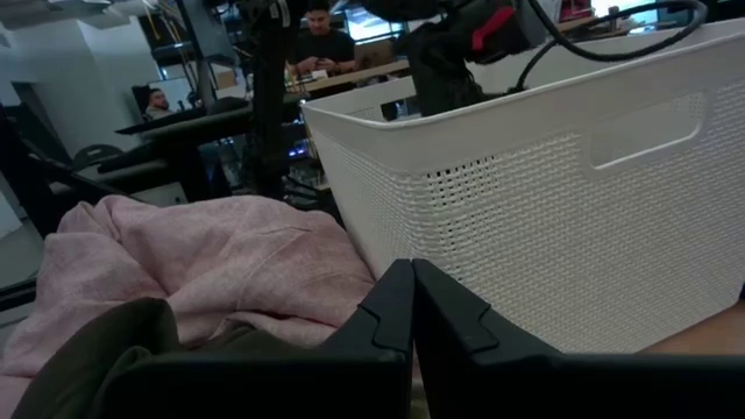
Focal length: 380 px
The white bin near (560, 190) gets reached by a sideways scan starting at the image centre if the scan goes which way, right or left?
right
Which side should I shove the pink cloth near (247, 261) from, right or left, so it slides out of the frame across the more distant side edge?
left
